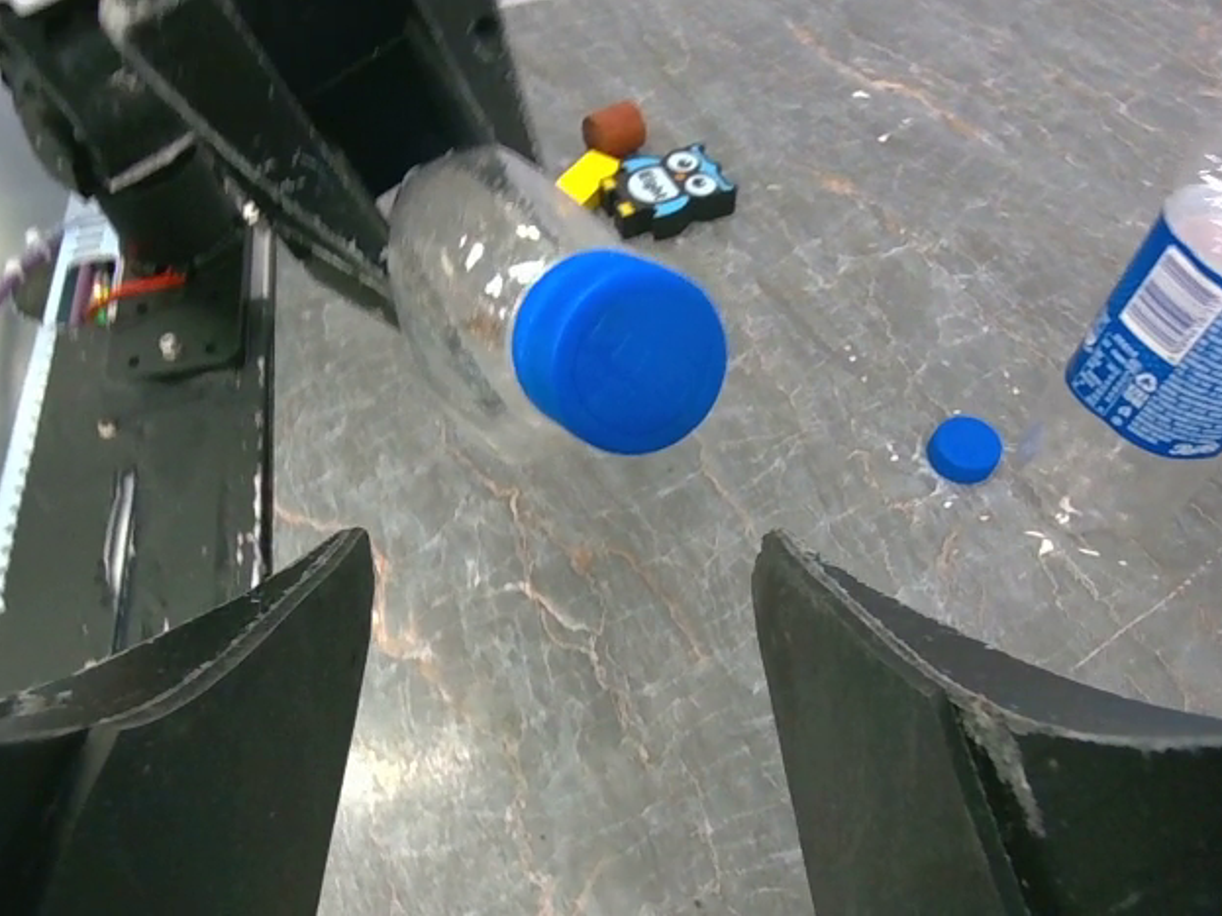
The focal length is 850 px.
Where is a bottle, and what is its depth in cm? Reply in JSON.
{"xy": [567, 336], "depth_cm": 12.2}
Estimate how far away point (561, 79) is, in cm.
58.0
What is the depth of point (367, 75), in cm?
21.1
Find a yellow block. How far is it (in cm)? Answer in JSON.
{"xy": [597, 165], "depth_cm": 50.0}
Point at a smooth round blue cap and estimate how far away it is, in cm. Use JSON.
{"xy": [966, 446], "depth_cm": 37.7}
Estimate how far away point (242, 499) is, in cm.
39.5
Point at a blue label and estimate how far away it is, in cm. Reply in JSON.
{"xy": [1191, 356], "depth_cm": 27.2}
